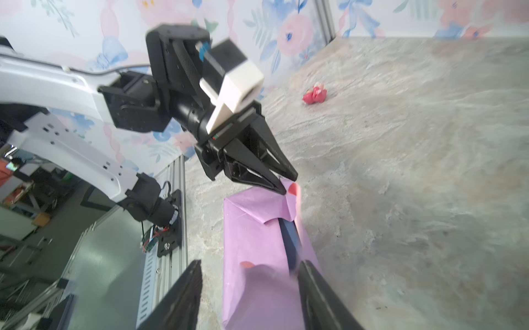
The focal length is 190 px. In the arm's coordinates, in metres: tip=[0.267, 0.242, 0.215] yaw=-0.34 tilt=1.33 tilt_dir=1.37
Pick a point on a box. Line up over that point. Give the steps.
Box: at (288, 242)
Where the gripper would land: (334, 329)
Offset right in the image ≈ 0.000 m
Offset up in the image ≈ 0.046 m
Image right, in the arm's axes = (cos(yaw), sin(yaw)) = (cos(-0.34), sin(-0.34)) = (0.943, -0.333)
Image up, in the arm's axes = (-sin(yaw), cos(yaw)) = (0.333, 0.943)
Move = offset right * image right + offset up * image up = 0.000 * (0.943, -0.333) + 0.046 * (0.333, 0.943) = (0.015, 0.043) m
New position = tip + move = (0.267, 0.242) + (0.015, 0.043) = (0.282, 0.285) m
Distance to move = sqrt(0.015^2 + 0.043^2) = 0.046 m
Lined up already (within 0.02 m)? 0.046 >= 0.02, so no
